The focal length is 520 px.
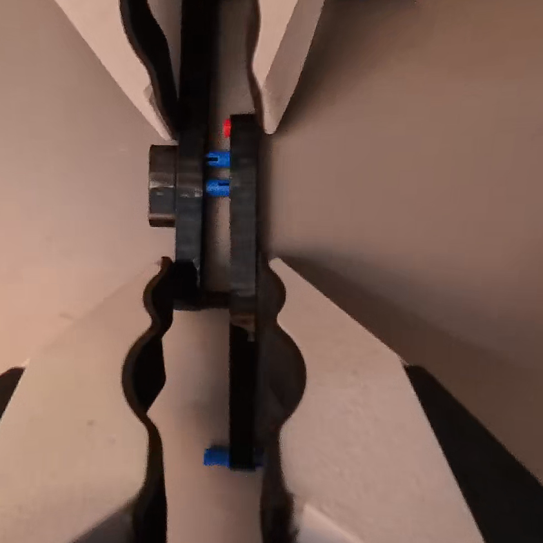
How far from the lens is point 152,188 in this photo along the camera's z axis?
15.0cm

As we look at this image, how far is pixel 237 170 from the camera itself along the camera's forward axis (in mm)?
151

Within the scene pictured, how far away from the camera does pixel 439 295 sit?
0.157 m

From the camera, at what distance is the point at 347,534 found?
0.064 meters

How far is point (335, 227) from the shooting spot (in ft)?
0.514

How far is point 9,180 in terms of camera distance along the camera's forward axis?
0.155 meters

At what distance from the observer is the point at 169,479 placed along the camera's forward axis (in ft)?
0.511

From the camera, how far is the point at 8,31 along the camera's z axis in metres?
0.155
